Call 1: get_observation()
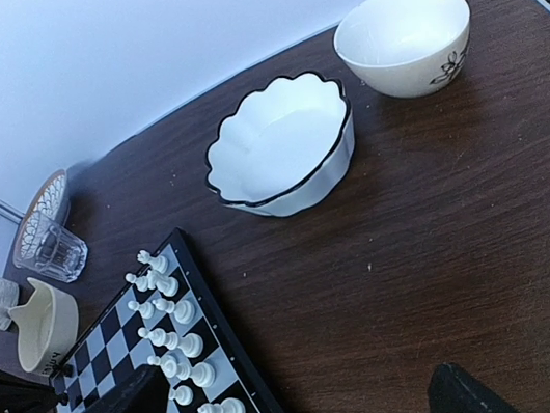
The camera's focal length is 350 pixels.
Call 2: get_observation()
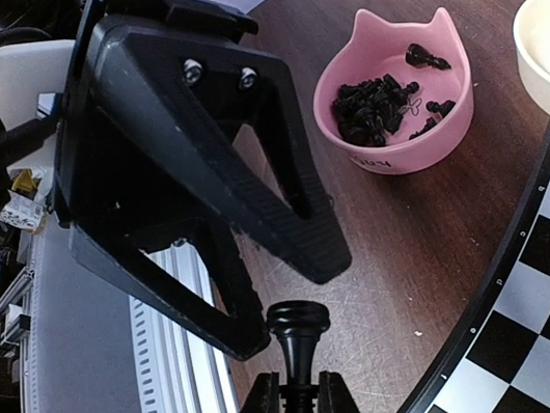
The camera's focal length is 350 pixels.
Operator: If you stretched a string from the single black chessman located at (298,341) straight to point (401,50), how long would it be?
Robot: About 27.2 centimetres apart.
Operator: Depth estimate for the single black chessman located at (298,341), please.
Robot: Maybe 9.1 centimetres.
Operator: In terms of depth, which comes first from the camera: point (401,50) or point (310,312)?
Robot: Point (310,312), I think.
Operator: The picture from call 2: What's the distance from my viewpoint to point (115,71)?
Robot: Around 7.5 centimetres.
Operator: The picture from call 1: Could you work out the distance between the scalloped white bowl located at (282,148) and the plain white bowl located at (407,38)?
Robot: Best guess: 15.9 centimetres.
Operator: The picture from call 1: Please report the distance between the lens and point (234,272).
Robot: Depth: 29.8 centimetres.
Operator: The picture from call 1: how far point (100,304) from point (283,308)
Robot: Somewhere around 26.0 centimetres.
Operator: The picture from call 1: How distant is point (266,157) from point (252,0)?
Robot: About 23.0 centimetres apart.
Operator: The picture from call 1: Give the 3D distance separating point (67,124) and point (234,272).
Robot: Roughly 47.9 centimetres.
